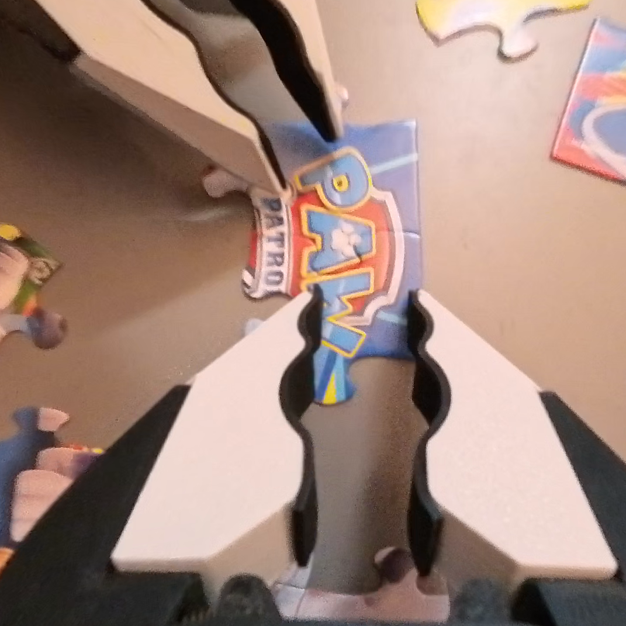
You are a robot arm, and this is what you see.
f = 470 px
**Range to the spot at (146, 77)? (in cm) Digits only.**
11.9

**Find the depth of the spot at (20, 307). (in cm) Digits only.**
17.3

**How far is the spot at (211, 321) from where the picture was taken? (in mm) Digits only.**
165

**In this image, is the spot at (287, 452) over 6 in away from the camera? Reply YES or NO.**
NO

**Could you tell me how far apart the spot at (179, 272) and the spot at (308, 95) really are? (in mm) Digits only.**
72

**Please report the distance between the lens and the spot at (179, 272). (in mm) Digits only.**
169

